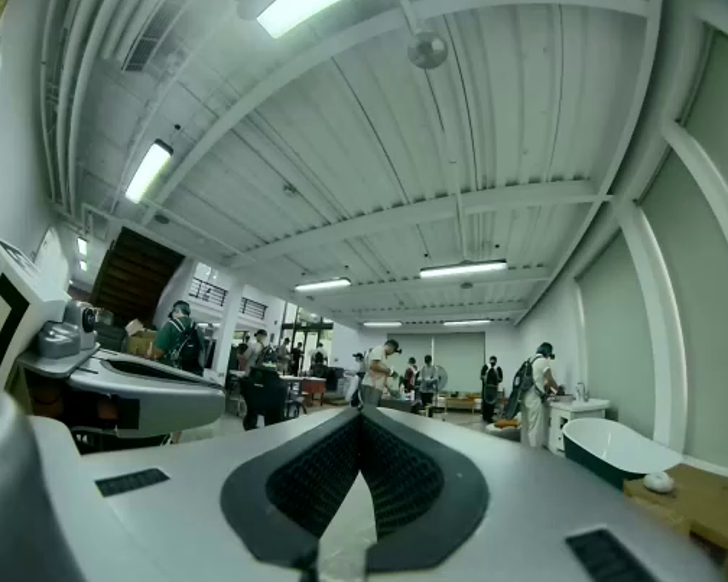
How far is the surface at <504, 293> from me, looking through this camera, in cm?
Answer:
425.4 cm
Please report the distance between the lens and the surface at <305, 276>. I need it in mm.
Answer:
4302 mm
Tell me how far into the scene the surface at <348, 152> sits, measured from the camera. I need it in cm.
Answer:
175.0 cm
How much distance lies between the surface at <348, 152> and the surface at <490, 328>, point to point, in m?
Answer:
4.924 m
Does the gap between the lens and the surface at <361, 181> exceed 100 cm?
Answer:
yes
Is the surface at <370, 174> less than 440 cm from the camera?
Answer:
yes
